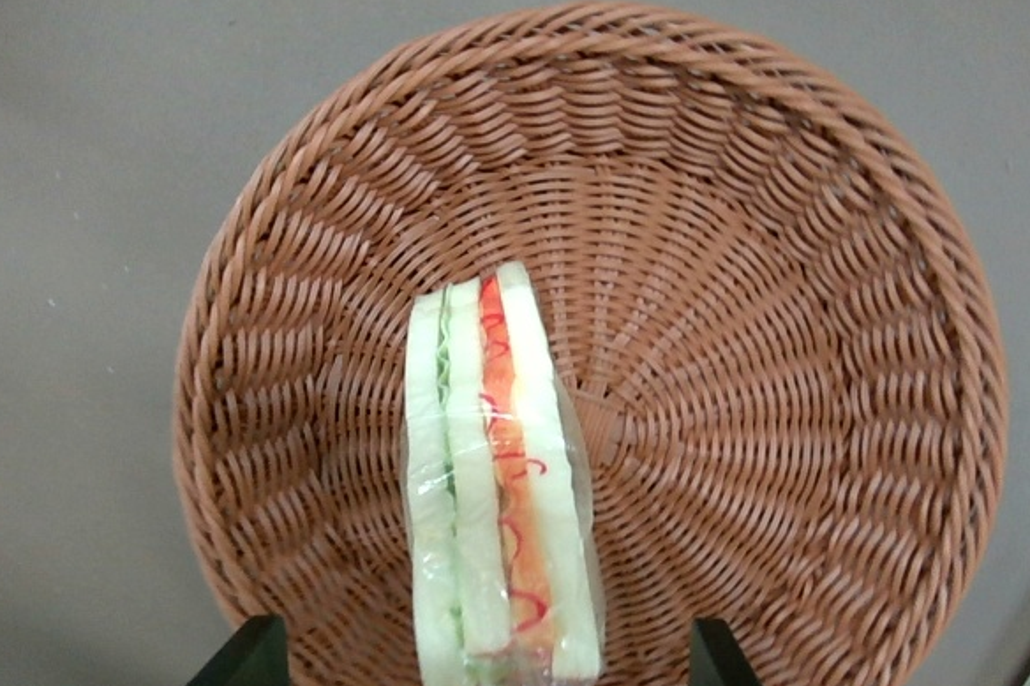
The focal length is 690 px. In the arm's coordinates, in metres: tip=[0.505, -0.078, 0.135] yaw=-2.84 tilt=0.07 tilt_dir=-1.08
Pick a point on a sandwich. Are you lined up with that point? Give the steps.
Sandwich: at (500, 510)
Spot straight below the gripper: (499, 600)
Error right in the image ~ 0.000 m
Error up in the image ~ 0.020 m
Image right, in the arm's axes = (cos(yaw), sin(yaw)) = (cos(-2.84), sin(-2.84)) = (-0.955, -0.297)
Image up, in the arm's axes = (-sin(yaw), cos(yaw)) = (0.297, -0.955)
Move = error right * image right + error up * image up = 0.000 * (-0.955, -0.297) + 0.020 * (0.297, -0.955) = (0.006, -0.019) m
Goal = tip + move = (0.505, -0.078) + (0.006, -0.019) = (0.511, -0.097) m
Length of the move = sqrt(0.006**2 + (-0.019)**2) = 0.01992 m
Lined up (within 0.02 m)? 0.01992 < 0.02, so yes
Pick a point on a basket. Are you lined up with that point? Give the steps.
Basket: at (752, 297)
Spot straight below the gripper: (499, 600)
Error right in the image ~ 0.095 m
Error up in the image ~ 0.086 m
Image right, in the arm's axes = (cos(yaw), sin(yaw)) = (cos(-2.84), sin(-2.84)) = (-0.955, -0.297)
Image up, in the arm's axes = (-sin(yaw), cos(yaw)) = (0.297, -0.955)
Move = error right * image right + error up * image up = 0.095 * (-0.955, -0.297) + 0.086 * (0.297, -0.955) = (-0.065, -0.110) m
Goal = tip + move = (0.505, -0.078) + (-0.065, -0.110) = (0.440, -0.188) m
Length of the move = sqrt((-0.065)**2 + (-0.110)**2) = 0.128 m
Lined up (within 0.02 m)? 0.128 >= 0.02, so no
